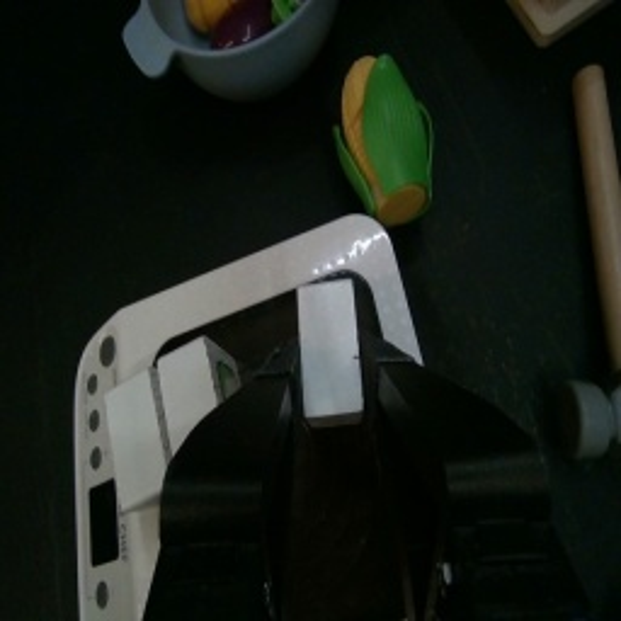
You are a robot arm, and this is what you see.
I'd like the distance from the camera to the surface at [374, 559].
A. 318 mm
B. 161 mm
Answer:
B.
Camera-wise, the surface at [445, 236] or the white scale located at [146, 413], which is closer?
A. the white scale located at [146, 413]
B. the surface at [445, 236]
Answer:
A.
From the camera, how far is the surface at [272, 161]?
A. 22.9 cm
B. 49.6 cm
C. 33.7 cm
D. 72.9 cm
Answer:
A.
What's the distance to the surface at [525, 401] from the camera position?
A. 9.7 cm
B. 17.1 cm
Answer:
B.
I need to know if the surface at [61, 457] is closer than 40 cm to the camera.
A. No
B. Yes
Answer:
B.
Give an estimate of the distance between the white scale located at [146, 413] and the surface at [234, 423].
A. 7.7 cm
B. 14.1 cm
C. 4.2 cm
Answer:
A.
